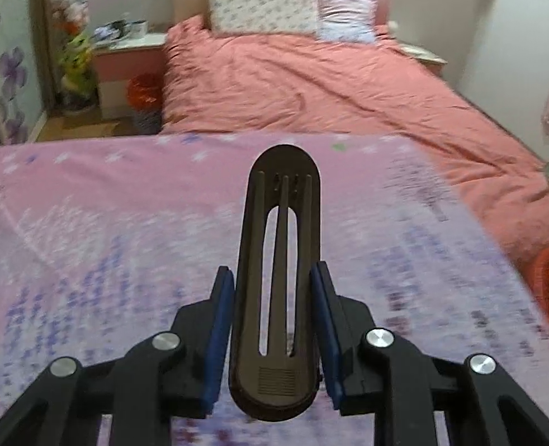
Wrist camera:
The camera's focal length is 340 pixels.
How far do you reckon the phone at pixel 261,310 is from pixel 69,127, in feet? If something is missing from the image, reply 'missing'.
missing
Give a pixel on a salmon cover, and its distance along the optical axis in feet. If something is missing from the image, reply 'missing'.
331,91, 4.2 feet
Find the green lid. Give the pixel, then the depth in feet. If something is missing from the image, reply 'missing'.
missing
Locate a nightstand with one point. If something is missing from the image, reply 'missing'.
130,52
